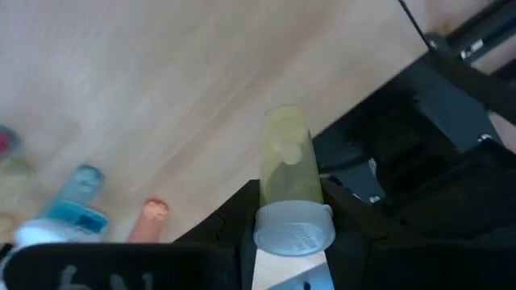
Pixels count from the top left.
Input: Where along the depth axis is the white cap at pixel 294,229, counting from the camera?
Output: 0.081 m
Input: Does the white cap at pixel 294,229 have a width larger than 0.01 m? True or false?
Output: true
